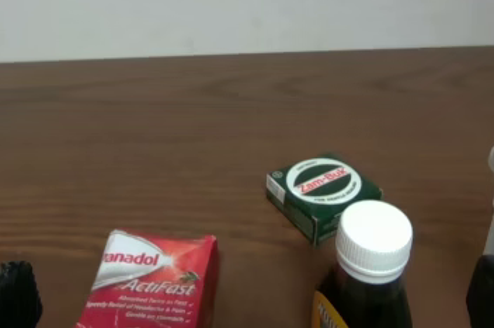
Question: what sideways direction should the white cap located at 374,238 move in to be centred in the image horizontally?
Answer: Left.

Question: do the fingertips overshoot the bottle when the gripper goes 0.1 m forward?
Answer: Yes.

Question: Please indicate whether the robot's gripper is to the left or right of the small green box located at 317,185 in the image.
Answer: Left.

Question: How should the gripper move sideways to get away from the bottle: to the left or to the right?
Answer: Left.

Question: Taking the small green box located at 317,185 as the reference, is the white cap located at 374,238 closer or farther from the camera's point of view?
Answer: Closer.

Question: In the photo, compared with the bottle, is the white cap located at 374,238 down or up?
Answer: Up.

